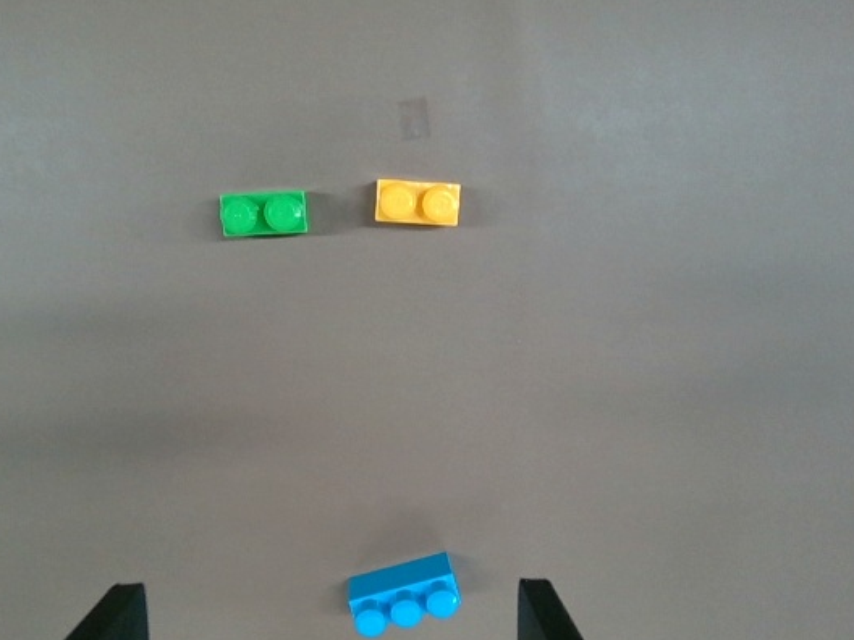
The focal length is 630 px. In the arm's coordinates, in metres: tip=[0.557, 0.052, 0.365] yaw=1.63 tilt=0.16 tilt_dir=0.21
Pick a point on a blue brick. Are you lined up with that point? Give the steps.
Blue brick: at (403, 595)
Going straight down, the gripper lands at: (352, 324)
Gap right in the image ≈ 0.037 m
Gap up in the image ≈ -0.230 m
Image right, in the arm's axes = (cos(yaw), sin(yaw)) = (cos(1.63), sin(1.63)) = (-0.059, 0.998)
Image up, in the arm's axes = (-sin(yaw), cos(yaw)) = (-0.998, -0.059)
Move = gap right × image right + gap up × image up = 0.037 × (-0.059, 0.998) + (-0.230) × (-0.998, -0.059) = (0.227, 0.050) m
Goal = tip + move = (0.557, 0.052) + (0.227, 0.050) = (0.784, 0.102) m
Length of the move = √(0.227² + 0.050²) = 0.232 m
Lined up (within 0.02 m)? 0.232 ≥ 0.02, so no
